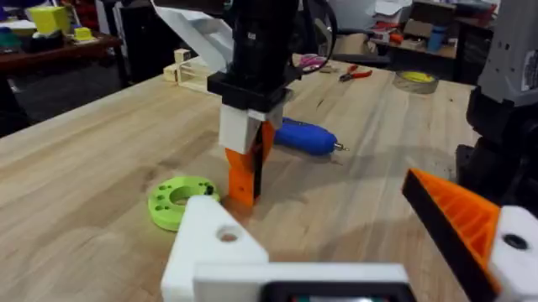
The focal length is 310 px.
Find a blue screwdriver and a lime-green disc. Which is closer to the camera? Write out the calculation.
Blue screwdriver: at (301, 135), depth ≈ 49.9 cm
Lime-green disc: at (172, 192), depth ≈ 39.4 cm
Depths: 39.4 < 49.9
Answer: lime-green disc
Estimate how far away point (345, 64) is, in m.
0.943
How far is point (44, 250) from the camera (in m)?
0.334
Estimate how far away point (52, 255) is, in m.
0.329
